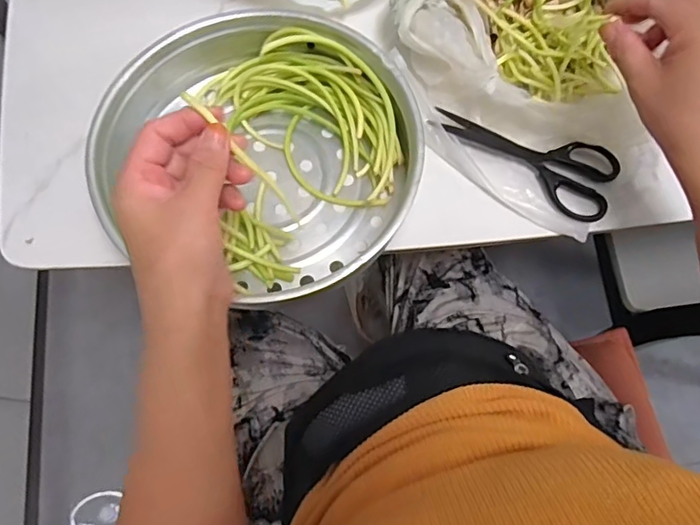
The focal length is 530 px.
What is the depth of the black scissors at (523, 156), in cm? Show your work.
Edge pixels: (441, 127), (620, 168)
Physical size parallel to the image plane ≈ 16.5 cm
Apparent size = sqrt((620 - 441)^2 + (168 - 127)^2) = 184 px
Distance from the camera = focal length * physical size / apparent size = 530 * 16.5 / 184 = 47.5 cm
